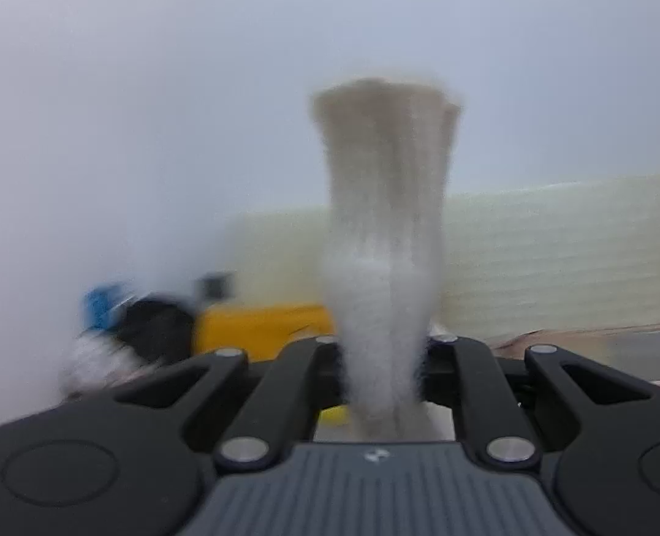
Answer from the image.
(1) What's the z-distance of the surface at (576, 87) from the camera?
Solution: 1.04 metres from the camera.
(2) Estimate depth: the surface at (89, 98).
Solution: Somewhere near 1.38 metres.
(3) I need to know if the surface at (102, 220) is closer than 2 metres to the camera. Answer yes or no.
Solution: Yes.
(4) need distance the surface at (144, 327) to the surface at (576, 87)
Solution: Approximately 1.52 metres.
